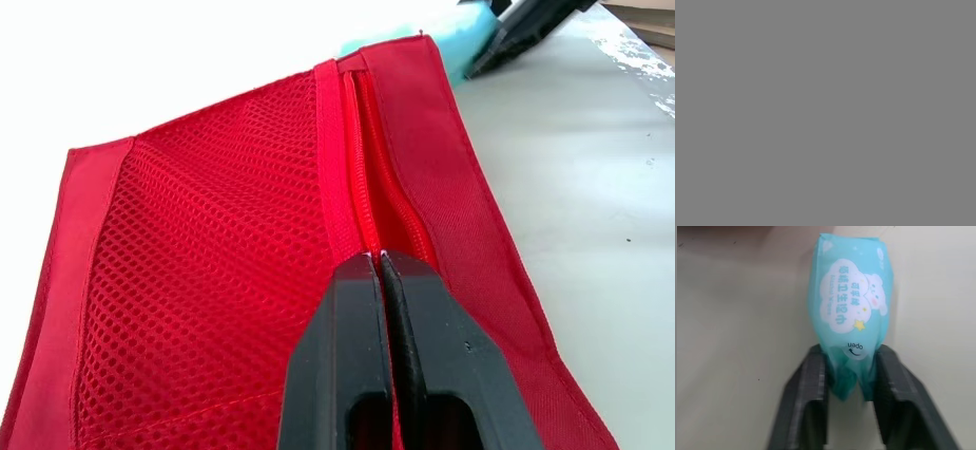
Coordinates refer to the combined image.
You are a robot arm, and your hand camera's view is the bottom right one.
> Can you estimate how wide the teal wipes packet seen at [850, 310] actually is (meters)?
0.039 m
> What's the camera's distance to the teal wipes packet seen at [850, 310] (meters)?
0.081 m from the camera.
